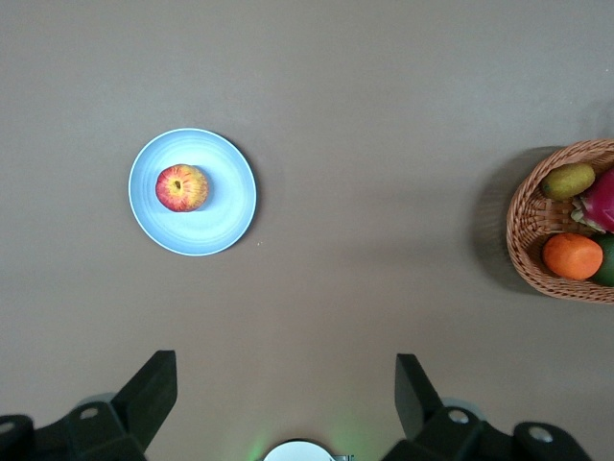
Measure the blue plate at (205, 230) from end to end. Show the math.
True span ≈ 19.8 cm
Endpoints: (192, 129), (192, 255)
Span in the image = 255 - 129 = 126 px
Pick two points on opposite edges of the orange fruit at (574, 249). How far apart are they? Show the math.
True span ≈ 6.8 cm
Endpoints: (562, 275), (582, 235)
Span in the image = √((582 - 562)² + (275 - 235)²) = 45 px
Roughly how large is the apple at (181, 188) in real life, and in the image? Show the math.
True span ≈ 7.4 cm
Endpoints: (155, 188), (208, 188)
Span in the image = 208 - 155 = 53 px
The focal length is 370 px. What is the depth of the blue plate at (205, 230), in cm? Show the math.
Distance from the camera = focal length · true span / span in the image = 370 · 19.8 / 126 = 58.1 cm
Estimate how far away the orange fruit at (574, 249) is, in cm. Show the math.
Distance from the camera = focal length · true span / span in the image = 370 · 6.8 / 45 = 55.9 cm
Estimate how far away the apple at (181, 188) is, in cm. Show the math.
Distance from the camera = focal length · true span / span in the image = 370 · 7.4 / 53 = 51.7 cm
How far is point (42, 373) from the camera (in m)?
0.67
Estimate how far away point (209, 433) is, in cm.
70.1
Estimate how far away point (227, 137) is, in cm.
58.3
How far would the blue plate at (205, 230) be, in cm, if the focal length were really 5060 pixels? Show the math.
Distance from the camera = focal length · true span / span in the image = 5060 · 19.8 / 126 = 795.1 cm
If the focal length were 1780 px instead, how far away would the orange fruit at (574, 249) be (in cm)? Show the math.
Distance from the camera = focal length · true span / span in the image = 1780 · 6.8 / 45 = 269.0 cm
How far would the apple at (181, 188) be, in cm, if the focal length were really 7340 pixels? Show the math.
Distance from the camera = focal length · true span / span in the image = 7340 · 7.4 / 53 = 1024.8 cm
